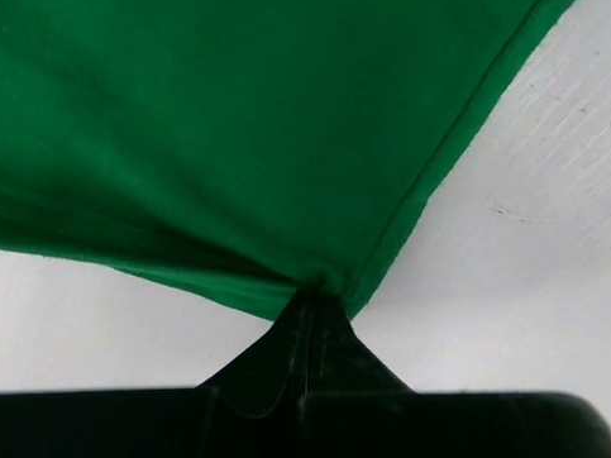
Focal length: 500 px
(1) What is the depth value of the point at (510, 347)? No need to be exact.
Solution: The camera is 16 centimeters from the point at (510, 347).
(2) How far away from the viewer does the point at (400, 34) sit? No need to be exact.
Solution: Maybe 10 centimeters.
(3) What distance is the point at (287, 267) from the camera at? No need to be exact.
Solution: The camera is 14 centimeters from the point at (287, 267).
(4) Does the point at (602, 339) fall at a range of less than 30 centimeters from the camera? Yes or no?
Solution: Yes
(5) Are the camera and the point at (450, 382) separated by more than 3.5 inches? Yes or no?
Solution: Yes
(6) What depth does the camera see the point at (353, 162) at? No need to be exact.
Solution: 12 centimeters or so.
